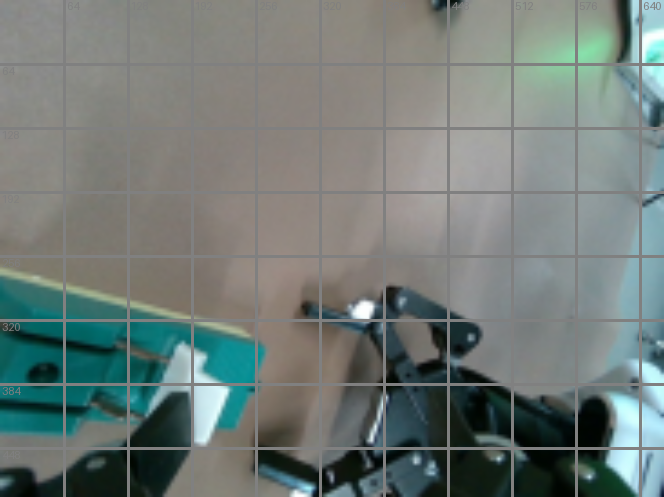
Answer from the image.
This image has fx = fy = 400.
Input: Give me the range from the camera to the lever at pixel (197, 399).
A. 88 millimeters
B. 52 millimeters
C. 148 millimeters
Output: C
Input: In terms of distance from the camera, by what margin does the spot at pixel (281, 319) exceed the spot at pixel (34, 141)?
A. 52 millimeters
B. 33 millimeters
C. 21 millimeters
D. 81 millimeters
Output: D
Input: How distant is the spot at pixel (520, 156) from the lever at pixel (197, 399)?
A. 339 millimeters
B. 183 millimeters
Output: A
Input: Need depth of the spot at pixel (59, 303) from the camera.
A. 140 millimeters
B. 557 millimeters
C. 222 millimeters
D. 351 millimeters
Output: A
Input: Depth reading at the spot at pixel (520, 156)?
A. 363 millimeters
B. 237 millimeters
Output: A
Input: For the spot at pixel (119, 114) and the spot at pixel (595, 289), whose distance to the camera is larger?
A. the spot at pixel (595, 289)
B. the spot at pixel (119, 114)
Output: A
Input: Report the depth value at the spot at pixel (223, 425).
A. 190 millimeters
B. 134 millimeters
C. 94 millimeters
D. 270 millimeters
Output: A
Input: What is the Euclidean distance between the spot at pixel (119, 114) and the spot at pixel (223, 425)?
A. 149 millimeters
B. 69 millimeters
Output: A
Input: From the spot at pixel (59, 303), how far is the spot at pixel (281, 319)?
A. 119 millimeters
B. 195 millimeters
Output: A
